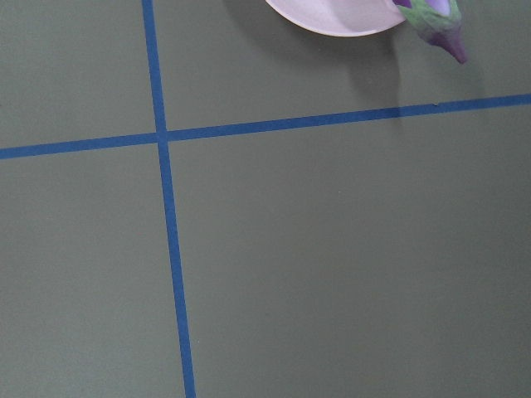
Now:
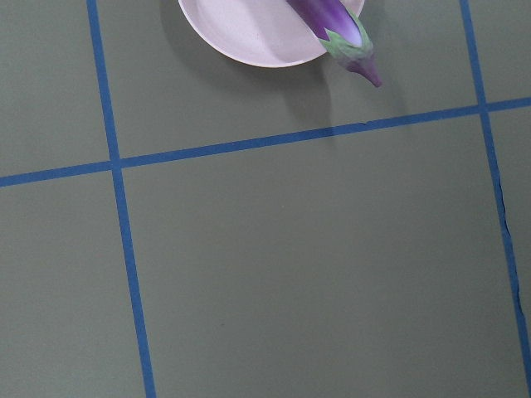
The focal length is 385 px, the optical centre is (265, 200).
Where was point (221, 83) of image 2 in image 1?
[280, 52]
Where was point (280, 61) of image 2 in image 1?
[348, 30]
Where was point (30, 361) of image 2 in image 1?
[65, 340]
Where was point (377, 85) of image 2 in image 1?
[461, 62]
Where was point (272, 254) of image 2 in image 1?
[325, 243]
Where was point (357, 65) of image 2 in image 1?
[441, 38]
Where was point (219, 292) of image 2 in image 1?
[266, 280]
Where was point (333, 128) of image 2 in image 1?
[401, 108]
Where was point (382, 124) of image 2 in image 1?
[455, 107]
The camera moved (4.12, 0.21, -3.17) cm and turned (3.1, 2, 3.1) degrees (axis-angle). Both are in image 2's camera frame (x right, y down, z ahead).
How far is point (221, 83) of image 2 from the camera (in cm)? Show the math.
In image 1: (280, 52)
Lens distortion: small
Without the rotation = (280, 52) rotated by (-3.1, -2, -3.1) degrees = (259, 75)
Shift in x = 259 - 221 = 38 px
Pixels from centre = 259 - 265 = -6 px
Depth = (focal length · move right - pixels from centre · move ahead) / shift = (385 · 4.12 - (-6) · (-3.17)) / 38 = (1586.2 - 19.02) / 38 = 1567.18 / 38 = 41.2 cm
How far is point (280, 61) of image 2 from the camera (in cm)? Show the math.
In image 1: (348, 30)
Lens distortion: small
Without the rotation = (348, 30) rotated by (-3.1, -2, -3.1) degrees = (324, 52)
Shift in x = 324 - 280 = 44 px
Pixels from centre = 324 - 265 = 59 px
Depth = (focal length · move right - pixels from centre · move ahead) / shift = (385 · 4.12 - 59 · (-3.17)) / 44 = (1586.2 - (-187.03)) / 44 = 1773.23 / 44 = 40.3 cm
